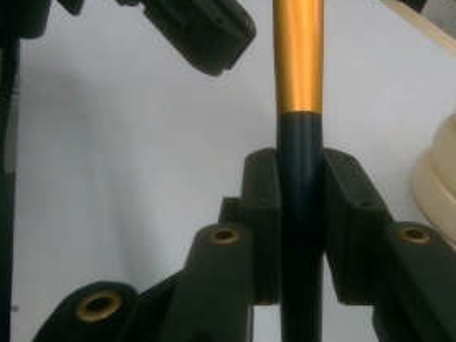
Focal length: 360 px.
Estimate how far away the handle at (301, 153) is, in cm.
8.4
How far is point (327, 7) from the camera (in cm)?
51.5
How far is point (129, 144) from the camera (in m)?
0.268
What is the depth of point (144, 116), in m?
0.291
